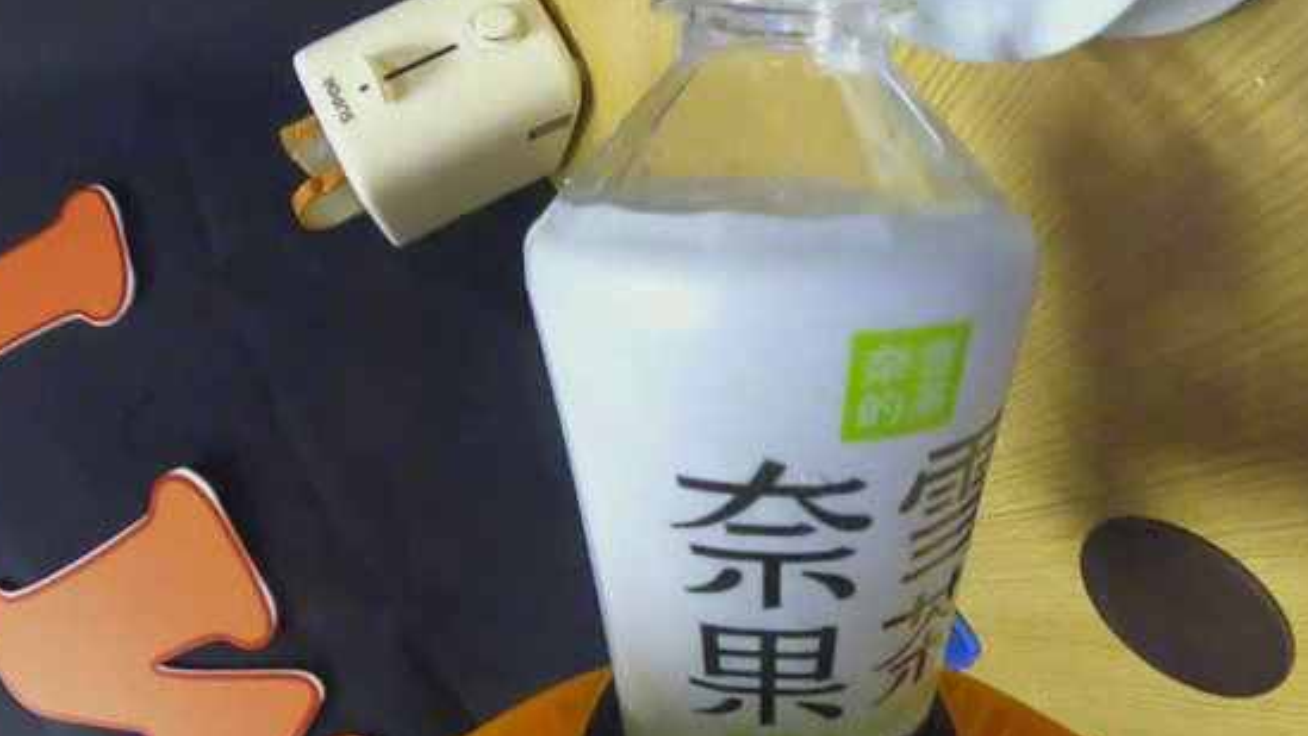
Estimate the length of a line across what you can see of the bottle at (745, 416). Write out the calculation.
Physical size ≈ 5.0 cm
Endpoints: (568, 450), (1013, 366)
Size in pixels = √((1013 - 568)² + (450 - 366)²) = 453 px
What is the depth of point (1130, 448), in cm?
17.8
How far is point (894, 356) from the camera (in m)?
0.071
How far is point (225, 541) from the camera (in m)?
0.461
